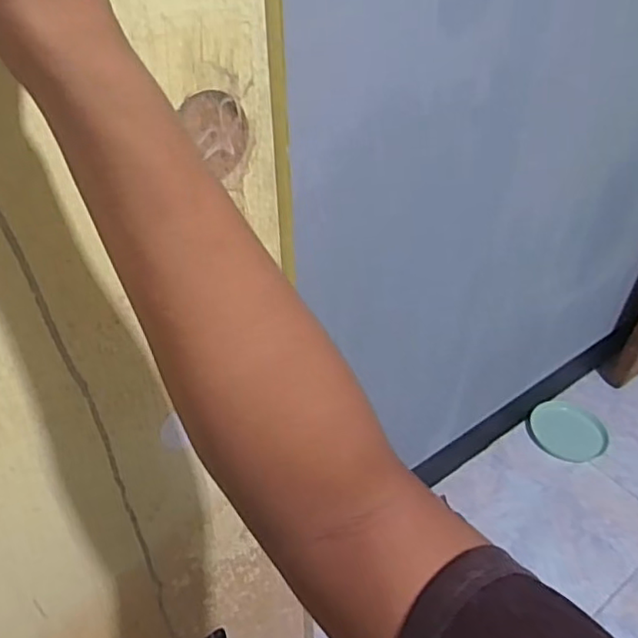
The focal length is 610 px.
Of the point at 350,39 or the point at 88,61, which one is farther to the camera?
the point at 350,39

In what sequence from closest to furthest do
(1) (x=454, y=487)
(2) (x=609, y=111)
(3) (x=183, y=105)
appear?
(3) (x=183, y=105)
(2) (x=609, y=111)
(1) (x=454, y=487)

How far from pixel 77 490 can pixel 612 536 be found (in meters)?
1.243

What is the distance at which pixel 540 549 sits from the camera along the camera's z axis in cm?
131.5

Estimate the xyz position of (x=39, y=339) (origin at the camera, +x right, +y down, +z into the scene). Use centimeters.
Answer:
(-17.4, 1.3, 37.8)

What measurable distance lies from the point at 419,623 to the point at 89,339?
0.265 meters

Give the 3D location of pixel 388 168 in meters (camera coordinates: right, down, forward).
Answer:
(0.083, -0.179, 0.725)

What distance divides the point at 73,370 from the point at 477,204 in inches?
26.34

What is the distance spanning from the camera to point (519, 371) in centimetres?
137.7

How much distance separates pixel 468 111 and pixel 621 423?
1169 millimetres

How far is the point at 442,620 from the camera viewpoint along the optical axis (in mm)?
270

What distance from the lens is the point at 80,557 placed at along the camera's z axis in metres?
0.485

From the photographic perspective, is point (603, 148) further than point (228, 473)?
Yes

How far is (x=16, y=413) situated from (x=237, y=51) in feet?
0.881

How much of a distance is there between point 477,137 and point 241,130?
1.671ft

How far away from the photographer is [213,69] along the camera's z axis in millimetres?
370

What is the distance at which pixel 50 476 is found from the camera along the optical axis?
43.1 centimetres

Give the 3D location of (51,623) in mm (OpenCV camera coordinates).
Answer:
(-218, 248, 495)

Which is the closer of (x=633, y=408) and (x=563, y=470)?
(x=563, y=470)

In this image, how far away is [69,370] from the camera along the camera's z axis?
1.319 ft

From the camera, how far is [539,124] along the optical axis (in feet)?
2.860

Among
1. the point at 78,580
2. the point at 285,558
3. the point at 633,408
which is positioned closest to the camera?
the point at 285,558

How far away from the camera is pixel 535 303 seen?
1.266 meters
